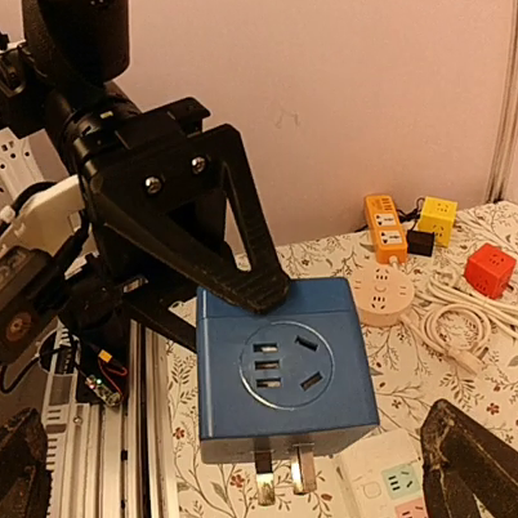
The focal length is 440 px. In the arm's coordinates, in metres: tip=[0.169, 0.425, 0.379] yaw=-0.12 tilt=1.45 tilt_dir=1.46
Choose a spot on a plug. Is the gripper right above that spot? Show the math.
Plug: at (285, 365)
Going straight down, the gripper lands: below the picture
Offset right in the picture ≈ 0.015 m
Offset up in the picture ≈ 0.037 m
Picture right, in the arm's axes = (cos(yaw), sin(yaw)) = (cos(-0.12), sin(-0.12)) = (0.993, -0.120)
Picture up, in the arm's axes = (-sin(yaw), cos(yaw)) = (0.120, 0.993)
Move = offset right × picture right + offset up × picture up = 0.015 × (0.993, -0.120) + 0.037 × (0.120, 0.993) = (0.019, 0.035) m
Goal = tip + move = (0.169, 0.425) + (0.019, 0.035) = (0.188, 0.460) m
Length of the move = √(0.019² + 0.035²) = 0.040 m
Lined up (within 0.02 m)? 0.040 ≥ 0.02, so no
